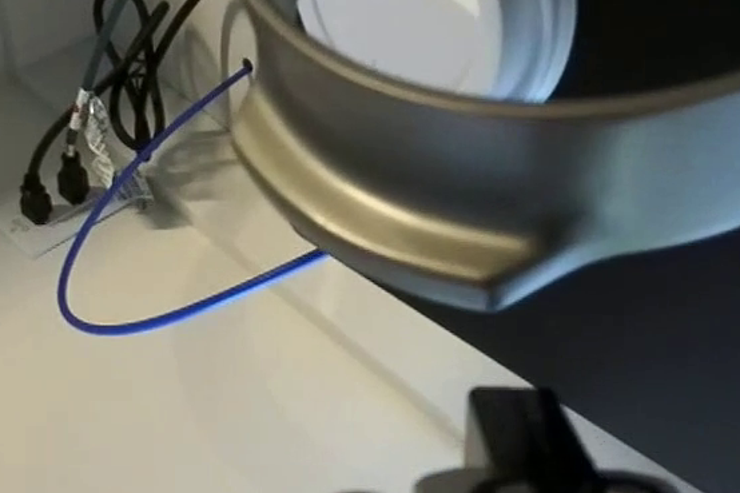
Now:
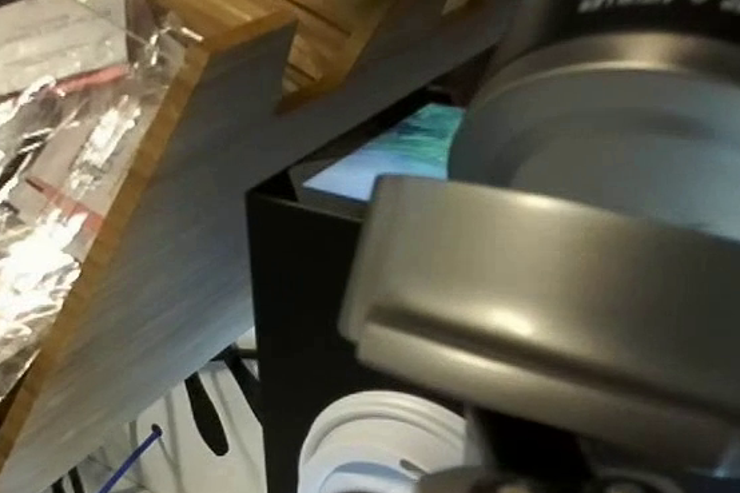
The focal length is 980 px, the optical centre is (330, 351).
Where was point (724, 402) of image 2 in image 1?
moved
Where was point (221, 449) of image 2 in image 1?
hidden
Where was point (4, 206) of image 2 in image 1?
out of view
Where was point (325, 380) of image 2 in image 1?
out of view
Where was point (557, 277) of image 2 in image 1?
out of view
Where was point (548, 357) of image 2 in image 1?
moved
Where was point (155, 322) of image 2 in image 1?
out of view
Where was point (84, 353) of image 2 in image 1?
out of view
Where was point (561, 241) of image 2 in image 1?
out of view
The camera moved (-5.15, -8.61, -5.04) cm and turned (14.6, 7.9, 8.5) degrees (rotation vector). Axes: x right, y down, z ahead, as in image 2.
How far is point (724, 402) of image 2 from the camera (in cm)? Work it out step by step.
Same point in image 1: it moved, so can't triangulate
Estimated depth: about 12.9 cm
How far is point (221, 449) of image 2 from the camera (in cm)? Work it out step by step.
Same point in image 1: hidden, so can't triangulate
Estimated depth: about 87.9 cm
